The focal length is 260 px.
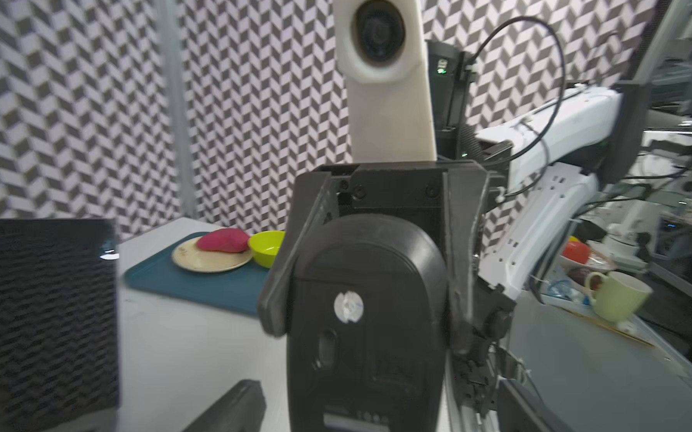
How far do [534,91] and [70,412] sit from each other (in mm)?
873

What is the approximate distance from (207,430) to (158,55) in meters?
0.819

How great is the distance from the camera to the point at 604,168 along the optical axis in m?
0.335

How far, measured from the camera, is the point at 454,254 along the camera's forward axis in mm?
93

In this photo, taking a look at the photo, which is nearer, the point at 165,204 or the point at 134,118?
the point at 134,118

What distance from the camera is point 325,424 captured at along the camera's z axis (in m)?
0.081

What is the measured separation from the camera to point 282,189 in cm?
75.2

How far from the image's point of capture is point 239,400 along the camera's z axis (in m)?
0.076

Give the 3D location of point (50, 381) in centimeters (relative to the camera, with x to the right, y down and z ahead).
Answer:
(-31.2, 16.4, 27.2)

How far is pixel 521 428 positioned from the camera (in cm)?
7.0

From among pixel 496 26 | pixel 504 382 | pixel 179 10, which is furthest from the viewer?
pixel 179 10

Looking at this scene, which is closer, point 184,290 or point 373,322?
point 373,322

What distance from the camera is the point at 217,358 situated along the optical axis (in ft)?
1.159

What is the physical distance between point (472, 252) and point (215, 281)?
1.610 ft

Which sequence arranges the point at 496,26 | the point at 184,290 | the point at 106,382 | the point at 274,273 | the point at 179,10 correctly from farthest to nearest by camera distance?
1. the point at 179,10
2. the point at 496,26
3. the point at 184,290
4. the point at 106,382
5. the point at 274,273

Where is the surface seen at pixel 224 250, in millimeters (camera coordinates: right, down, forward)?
(-260, 70, 559)

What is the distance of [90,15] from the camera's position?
0.508m

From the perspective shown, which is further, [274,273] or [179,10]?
[179,10]

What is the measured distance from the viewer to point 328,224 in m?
0.093

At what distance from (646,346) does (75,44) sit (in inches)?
49.86

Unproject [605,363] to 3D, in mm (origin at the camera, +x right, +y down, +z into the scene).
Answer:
(488, 261, 465)

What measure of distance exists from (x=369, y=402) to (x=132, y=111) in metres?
0.775

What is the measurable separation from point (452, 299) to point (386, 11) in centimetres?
10.7
